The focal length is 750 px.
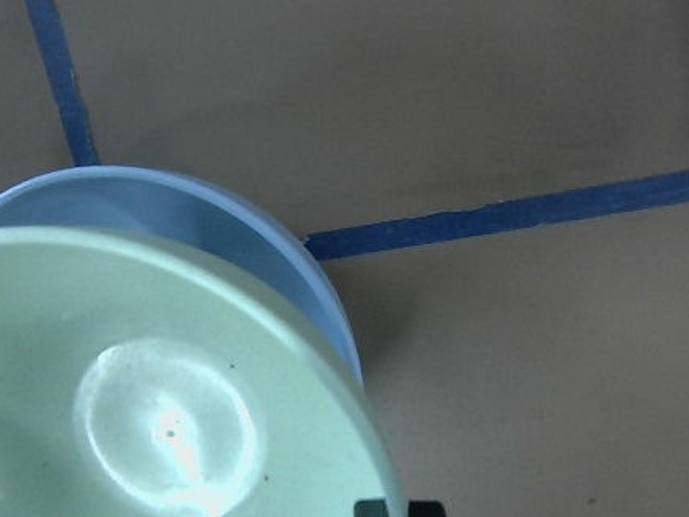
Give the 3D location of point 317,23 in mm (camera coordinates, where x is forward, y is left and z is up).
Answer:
(233, 8, 73)

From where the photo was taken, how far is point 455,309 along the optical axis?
25.2 cm

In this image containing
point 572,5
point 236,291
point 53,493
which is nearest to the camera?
point 236,291

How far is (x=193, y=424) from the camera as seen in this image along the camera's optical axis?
0.618ft

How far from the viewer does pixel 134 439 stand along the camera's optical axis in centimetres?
19.0

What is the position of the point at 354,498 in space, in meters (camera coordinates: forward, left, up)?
(0.169, -0.002, -0.055)

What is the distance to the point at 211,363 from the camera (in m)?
0.182

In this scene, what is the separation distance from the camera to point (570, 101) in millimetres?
228

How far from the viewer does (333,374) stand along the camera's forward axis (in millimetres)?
148

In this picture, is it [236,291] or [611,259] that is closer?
[236,291]

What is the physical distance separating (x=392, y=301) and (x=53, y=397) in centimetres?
11.5

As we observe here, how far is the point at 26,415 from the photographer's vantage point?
18.1cm

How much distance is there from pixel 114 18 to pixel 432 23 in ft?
0.334

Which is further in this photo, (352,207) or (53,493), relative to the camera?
(352,207)

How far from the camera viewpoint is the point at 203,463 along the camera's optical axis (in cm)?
19.0

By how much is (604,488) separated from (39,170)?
0.228 m

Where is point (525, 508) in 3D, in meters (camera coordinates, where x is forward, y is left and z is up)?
(0.269, -0.066, -0.091)

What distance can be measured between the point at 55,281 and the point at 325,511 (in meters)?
0.081

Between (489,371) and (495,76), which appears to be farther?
(489,371)

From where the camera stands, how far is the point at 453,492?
0.891 ft

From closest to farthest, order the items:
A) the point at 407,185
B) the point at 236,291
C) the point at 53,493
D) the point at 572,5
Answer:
the point at 236,291 → the point at 53,493 → the point at 572,5 → the point at 407,185

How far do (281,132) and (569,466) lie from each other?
0.501 ft

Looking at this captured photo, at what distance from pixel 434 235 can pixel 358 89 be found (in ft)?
0.174
